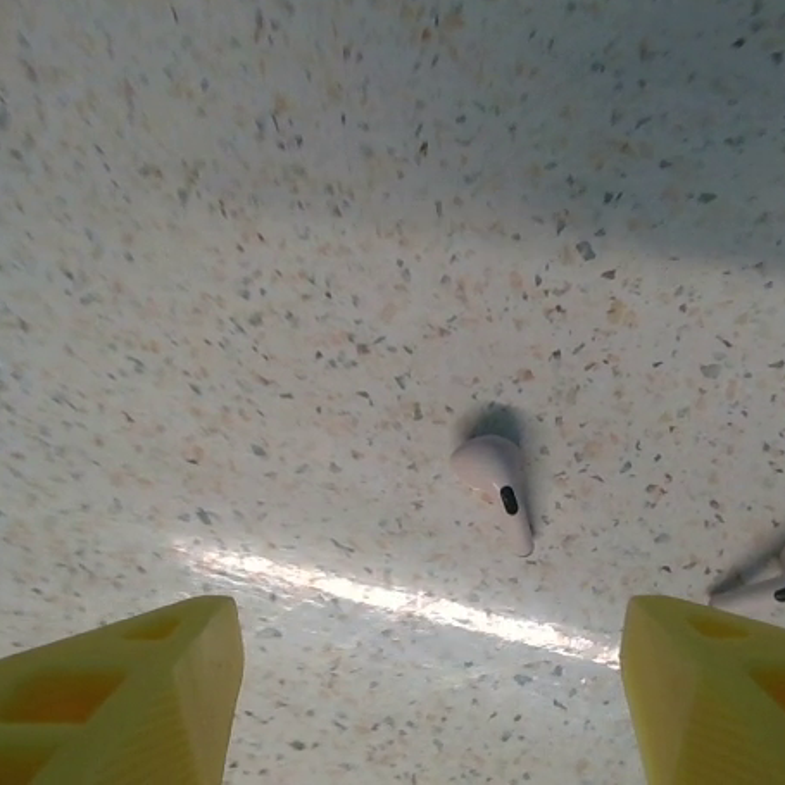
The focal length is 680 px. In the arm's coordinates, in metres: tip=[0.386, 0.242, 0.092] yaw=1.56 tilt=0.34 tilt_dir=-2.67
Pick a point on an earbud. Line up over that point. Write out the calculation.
Earbud: pixel (489, 464)
Spot straight below the gripper: (475, 478)
Error right in the picture ≈ 0.004 m
Error up in the picture ≈ 0.004 m
Picture right, in the arm's axes = (cos(yaw), sin(yaw)) = (cos(1.56), sin(1.56)) = (0.011, 1.000)
Picture up, in the arm's axes = (-sin(yaw), cos(yaw)) = (-1.000, 0.011)
Move = error right · picture right + error up · picture up = 0.004 · (0.011, 1.000) + 0.004 · (-1.000, 0.011) = (-0.004, 0.004) m
New position = tip + move = (0.386, 0.242) + (-0.004, 0.004) = (0.382, 0.246) m
Length of the move = √((-0.004)² + 0.004²) = 0.006 m
Already lined up (within 0.02 m)? 0.006 < 0.02, so yes
